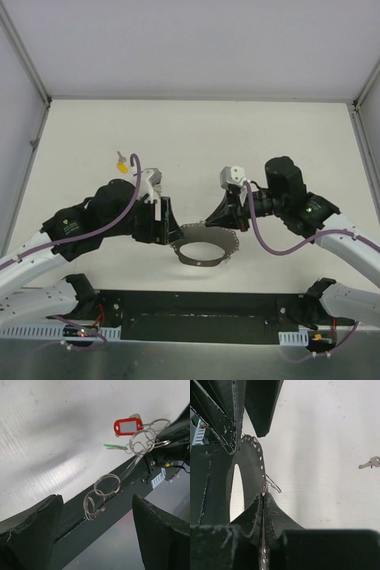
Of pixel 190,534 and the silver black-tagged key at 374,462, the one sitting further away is the silver black-tagged key at 374,462.
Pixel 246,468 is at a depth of 18.9 centimeters.
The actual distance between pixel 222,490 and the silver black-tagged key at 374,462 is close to 34.4 centimeters.
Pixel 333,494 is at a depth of 36.9 centimeters.
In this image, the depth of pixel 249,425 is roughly 45.3 centimeters.
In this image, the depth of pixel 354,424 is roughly 44.3 centimeters.
